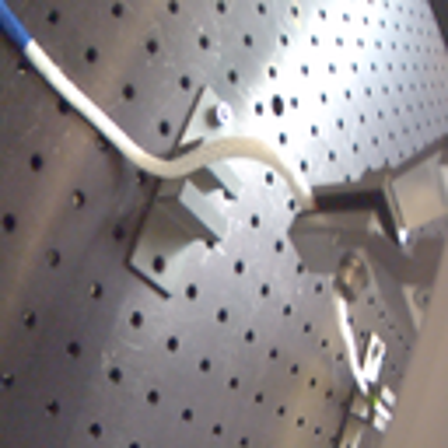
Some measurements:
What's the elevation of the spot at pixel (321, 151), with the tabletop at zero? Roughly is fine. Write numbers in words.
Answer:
zero millimetres
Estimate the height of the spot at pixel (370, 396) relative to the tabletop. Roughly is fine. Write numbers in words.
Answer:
nineteen millimetres
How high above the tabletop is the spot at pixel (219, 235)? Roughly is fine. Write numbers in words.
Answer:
twenty-nine millimetres
